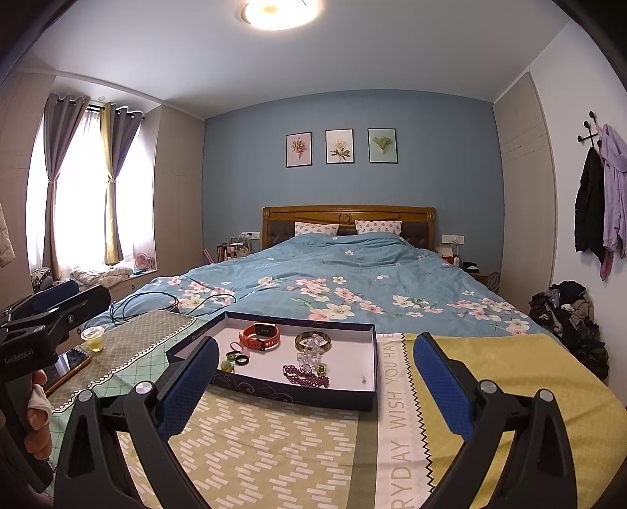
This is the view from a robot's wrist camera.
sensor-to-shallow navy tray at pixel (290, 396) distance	0.26 m.
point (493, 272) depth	2.13 m.
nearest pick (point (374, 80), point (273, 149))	Point (374, 80).
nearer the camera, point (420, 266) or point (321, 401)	Point (321, 401).
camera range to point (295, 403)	0.26 m.
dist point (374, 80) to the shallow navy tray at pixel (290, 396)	2.73 m.
